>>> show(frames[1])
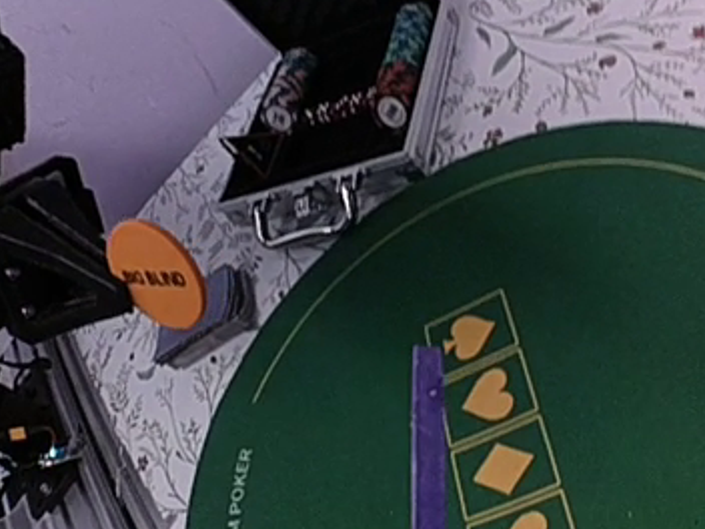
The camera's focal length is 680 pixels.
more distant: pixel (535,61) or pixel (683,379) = pixel (535,61)
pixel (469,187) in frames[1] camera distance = 47.5 cm
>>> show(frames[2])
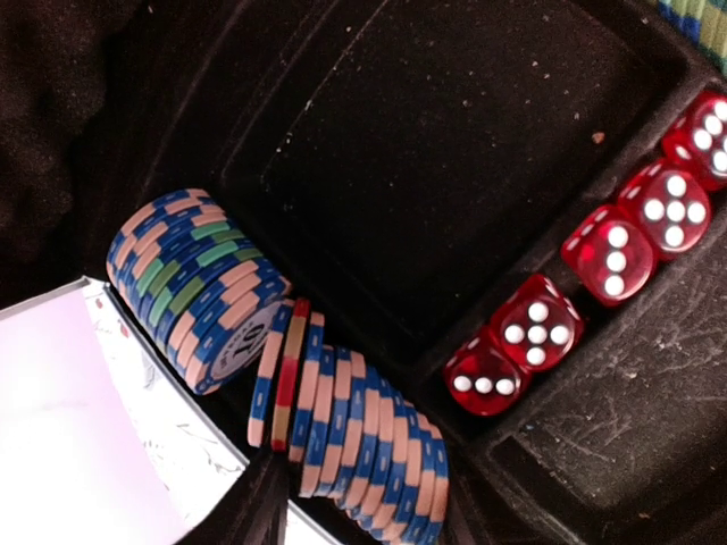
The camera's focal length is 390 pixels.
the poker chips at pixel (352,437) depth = 7.9 cm
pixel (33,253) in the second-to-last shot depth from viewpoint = 27.2 cm
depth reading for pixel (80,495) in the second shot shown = 18.7 cm
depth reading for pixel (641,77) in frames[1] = 44.0 cm
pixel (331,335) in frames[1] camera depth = 47.4 cm
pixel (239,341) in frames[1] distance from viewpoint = 53.3 cm
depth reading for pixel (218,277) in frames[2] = 9.0 cm
